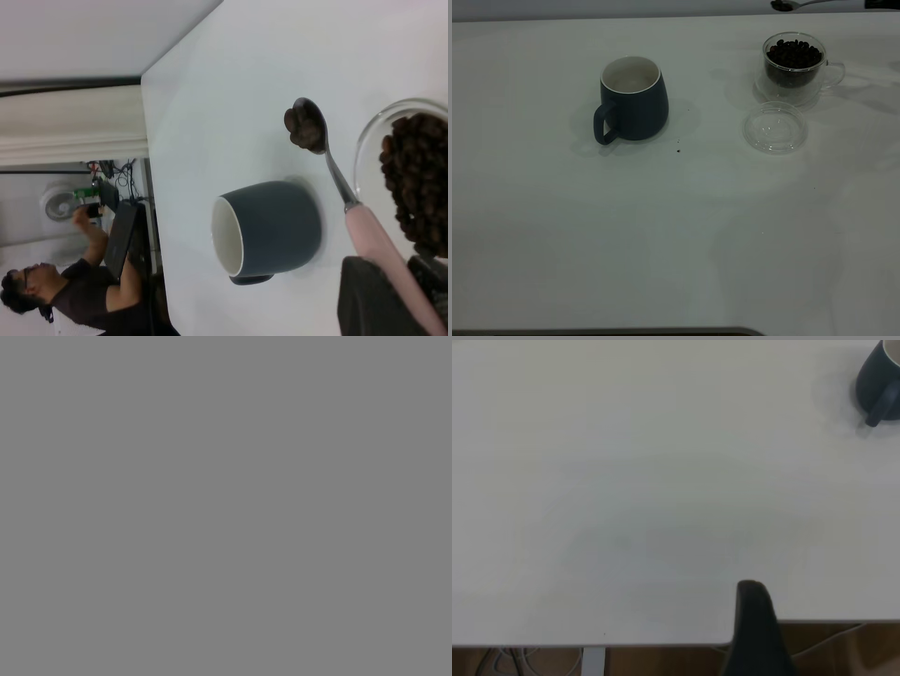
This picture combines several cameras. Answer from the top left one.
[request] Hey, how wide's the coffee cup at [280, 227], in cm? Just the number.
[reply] 11.3
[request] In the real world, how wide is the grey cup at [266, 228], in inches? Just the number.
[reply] 4.5
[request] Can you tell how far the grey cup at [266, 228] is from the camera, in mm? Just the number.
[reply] 388
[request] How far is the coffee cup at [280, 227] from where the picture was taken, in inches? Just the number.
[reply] 15.5
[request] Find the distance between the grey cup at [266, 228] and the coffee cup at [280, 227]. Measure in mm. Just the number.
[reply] 15
